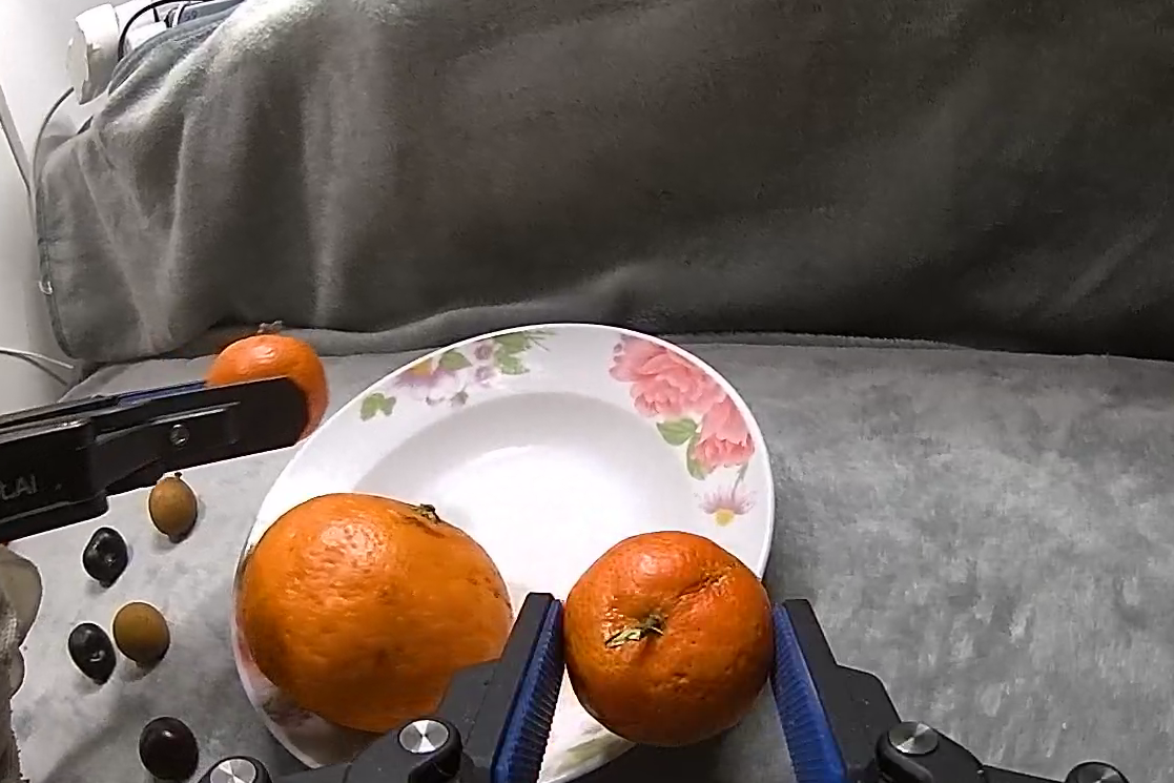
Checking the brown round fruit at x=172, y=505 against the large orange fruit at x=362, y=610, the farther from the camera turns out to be the brown round fruit.
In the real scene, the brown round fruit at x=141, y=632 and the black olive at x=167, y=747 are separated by 6.1 cm, point to point.
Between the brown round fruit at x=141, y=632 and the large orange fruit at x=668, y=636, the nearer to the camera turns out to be the large orange fruit.
